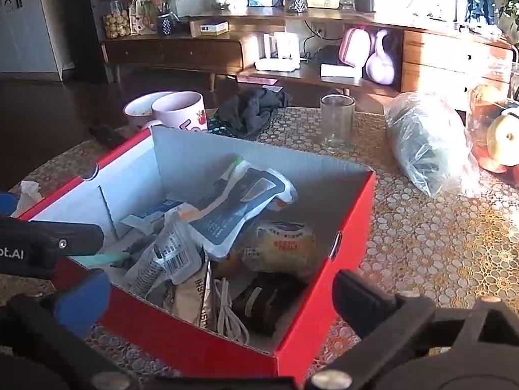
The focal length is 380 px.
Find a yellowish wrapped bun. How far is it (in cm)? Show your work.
Pixel: (281, 245)
Edges: (272, 272), (282, 222)
Span in the image = √((282 - 272)² + (272 - 222)²) = 51 px
True span ≈ 4.8 cm
Distance = focal length × true span / span in the image = 380 × 4.8 / 51 = 35.8 cm
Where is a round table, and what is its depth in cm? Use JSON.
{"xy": [457, 270], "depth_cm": 34.0}
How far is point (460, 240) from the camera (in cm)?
37.5
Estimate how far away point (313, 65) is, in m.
1.899
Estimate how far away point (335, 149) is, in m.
0.571
